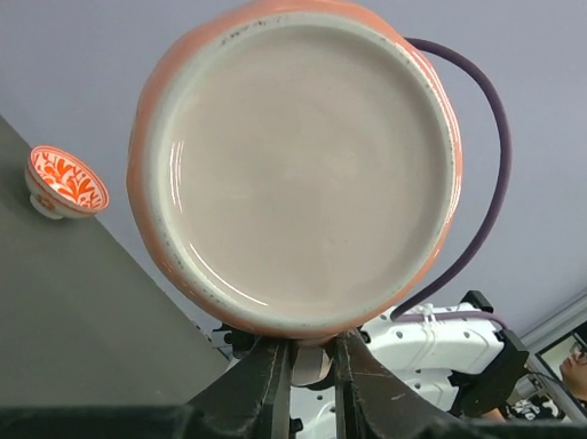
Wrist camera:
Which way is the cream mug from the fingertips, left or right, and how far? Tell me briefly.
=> About 0.4 cm left, I think.
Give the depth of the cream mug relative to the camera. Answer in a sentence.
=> It's 10.2 cm away.
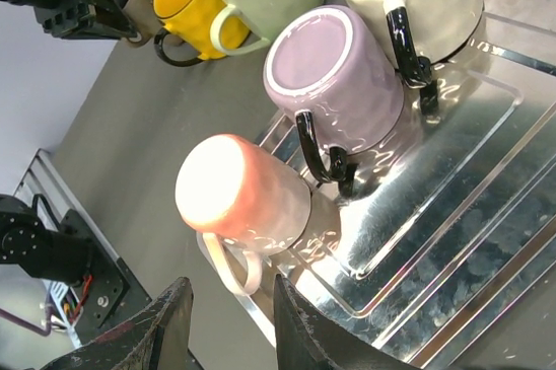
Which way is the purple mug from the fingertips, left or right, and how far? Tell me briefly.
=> About 6.3 cm right, I think.
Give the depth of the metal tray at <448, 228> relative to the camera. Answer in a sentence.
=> It's 28.3 cm away.
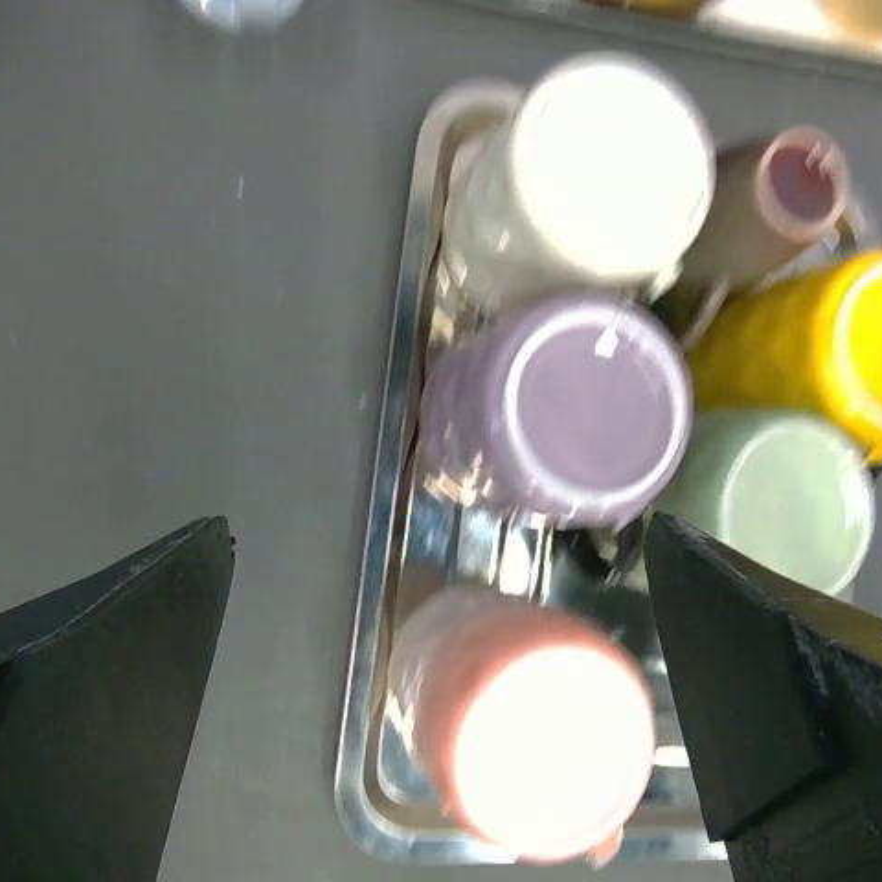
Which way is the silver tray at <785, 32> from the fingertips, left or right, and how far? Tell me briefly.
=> About 18.5 cm right, I think.
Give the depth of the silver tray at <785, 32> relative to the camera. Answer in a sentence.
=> It's 37.9 cm away.
